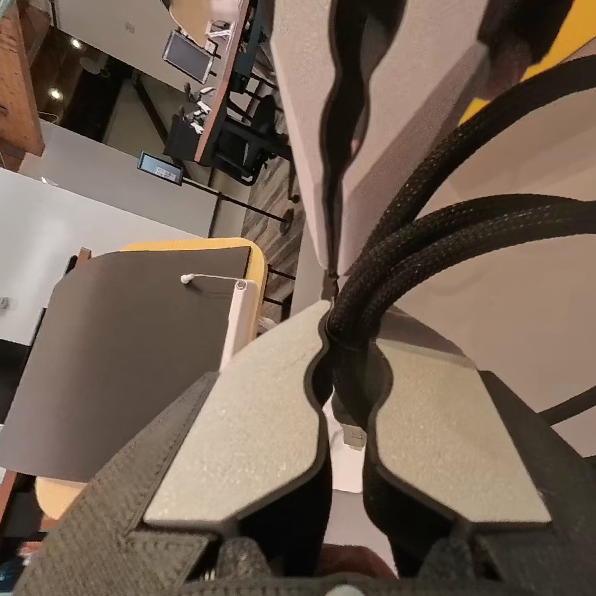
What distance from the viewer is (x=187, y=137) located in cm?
302.3

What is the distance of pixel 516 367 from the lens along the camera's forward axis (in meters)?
0.297

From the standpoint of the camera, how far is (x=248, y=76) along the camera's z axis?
238.0 cm

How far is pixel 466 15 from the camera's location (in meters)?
0.091

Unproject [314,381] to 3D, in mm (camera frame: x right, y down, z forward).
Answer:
(5, 21, 94)

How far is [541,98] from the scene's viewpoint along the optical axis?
0.299 feet

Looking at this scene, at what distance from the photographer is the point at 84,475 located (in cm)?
45.2

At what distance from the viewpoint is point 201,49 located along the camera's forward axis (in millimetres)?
3369

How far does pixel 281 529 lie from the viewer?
0.217ft

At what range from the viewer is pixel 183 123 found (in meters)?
2.988

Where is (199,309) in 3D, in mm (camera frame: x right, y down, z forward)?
(-110, 19, 493)

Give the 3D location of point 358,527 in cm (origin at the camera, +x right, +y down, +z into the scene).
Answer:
(7.1, 26.1, 42.3)

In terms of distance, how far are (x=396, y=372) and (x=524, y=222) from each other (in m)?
0.043
